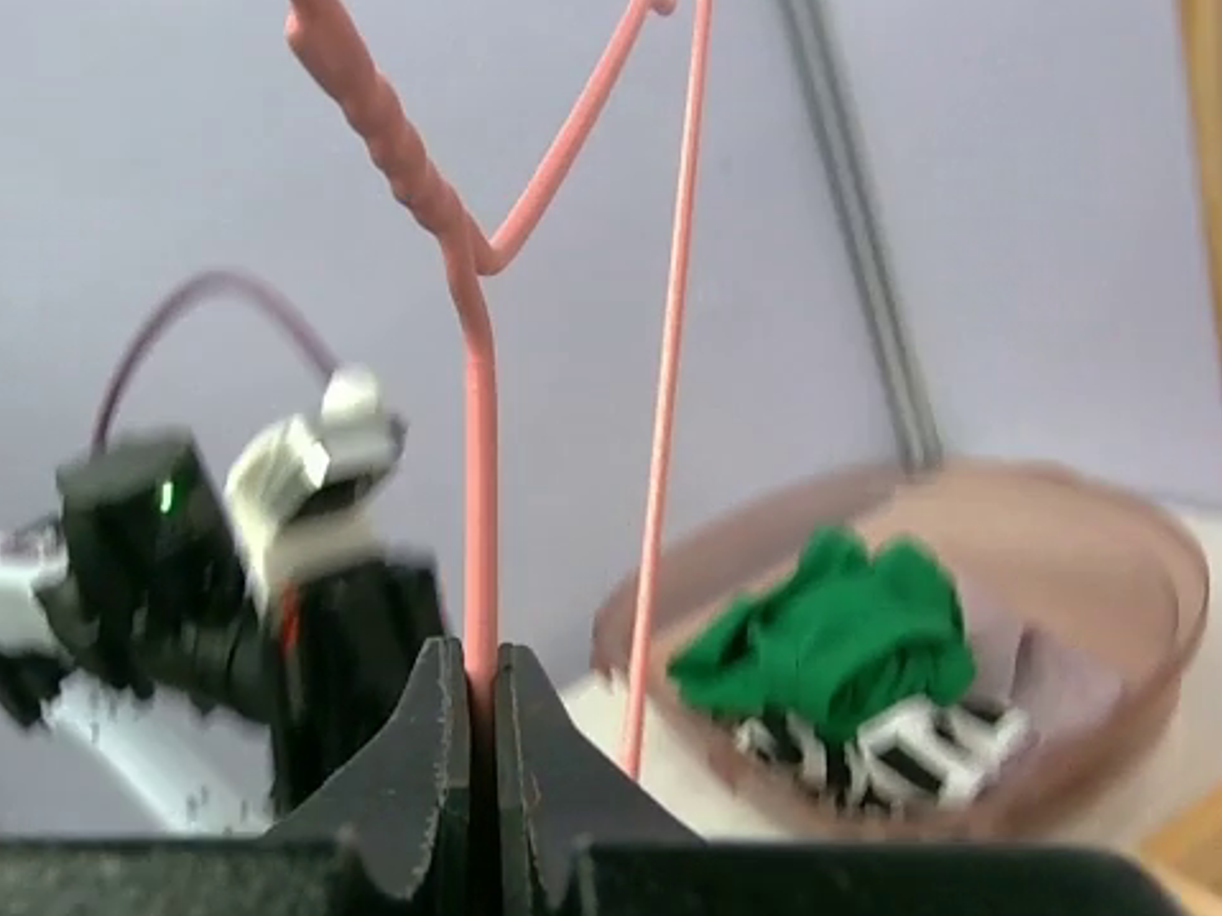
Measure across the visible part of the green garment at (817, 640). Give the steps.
Real size ≈ 19.6 cm
Edges: (678, 692), (952, 592)
Apparent size = √((952 - 678)² + (692 - 592)²) = 292 px
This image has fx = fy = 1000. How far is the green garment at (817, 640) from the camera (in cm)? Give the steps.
Distance from the camera = focal length × real size / apparent size = 1000 × 19.6 / 292 = 67.1 cm
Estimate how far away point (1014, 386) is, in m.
0.95
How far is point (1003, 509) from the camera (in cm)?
80.2
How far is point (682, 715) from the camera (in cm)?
71.9
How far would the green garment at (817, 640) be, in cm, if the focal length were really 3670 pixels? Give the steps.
Distance from the camera = focal length × real size / apparent size = 3670 × 19.6 / 292 = 246.3 cm
